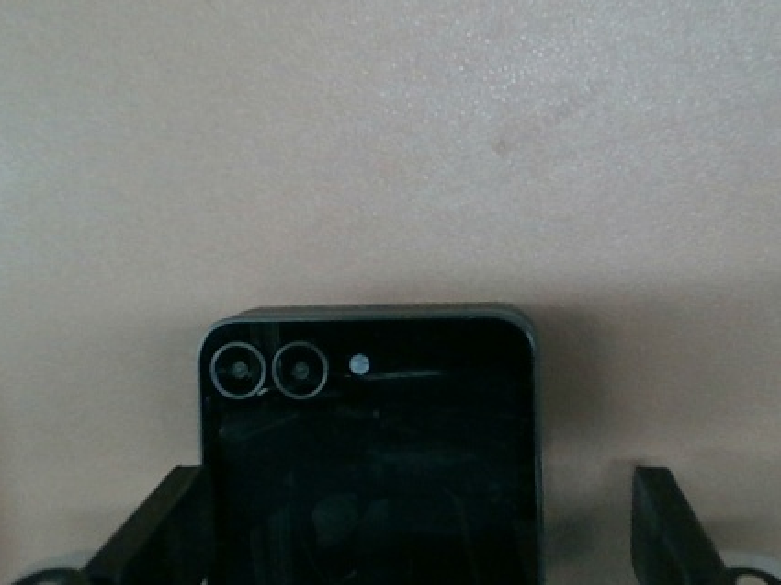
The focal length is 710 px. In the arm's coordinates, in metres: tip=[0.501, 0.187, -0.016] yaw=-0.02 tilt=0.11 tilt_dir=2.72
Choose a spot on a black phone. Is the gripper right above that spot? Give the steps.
Black phone: at (373, 431)
Spot straight below the gripper: (422, 483)
Offset right in the picture ≈ -0.006 m
Offset up in the picture ≈ 0.020 m
Picture right, in the arm's axes = (cos(yaw), sin(yaw)) = (cos(-0.02), sin(-0.02)) = (1.000, -0.020)
Picture up, in the arm's axes = (-sin(yaw), cos(yaw)) = (0.020, 1.000)
Move = offset right × picture right + offset up × picture up = -0.006 × (1.000, -0.020) + 0.020 × (0.020, 1.000) = (-0.006, 0.020) m
Goal = tip + move = (0.501, 0.187) + (-0.006, 0.020) = (0.495, 0.207) m
Length of the move = √((-0.006)² + 0.020²) = 0.021 m
Lined up (within 0.02 m)? 0.021 ≥ 0.02, so no
